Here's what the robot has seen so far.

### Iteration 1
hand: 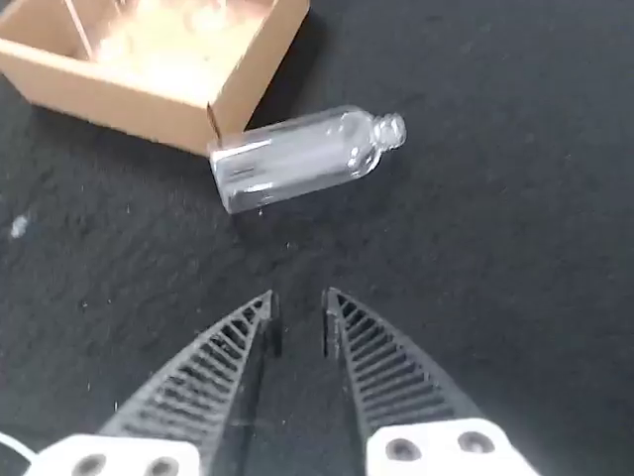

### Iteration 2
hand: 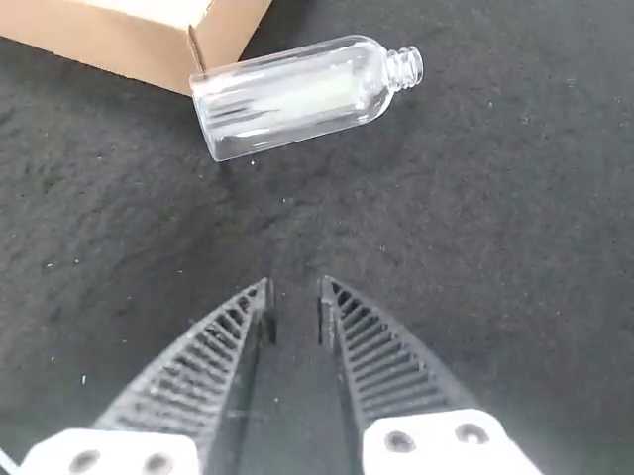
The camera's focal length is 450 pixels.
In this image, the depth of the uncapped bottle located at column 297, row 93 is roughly 20.7 cm.
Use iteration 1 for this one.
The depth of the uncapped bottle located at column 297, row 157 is 24.7 cm.
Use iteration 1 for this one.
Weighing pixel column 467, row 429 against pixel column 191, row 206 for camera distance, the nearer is pixel column 467, row 429.
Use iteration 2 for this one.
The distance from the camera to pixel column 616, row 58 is 25.5 cm.
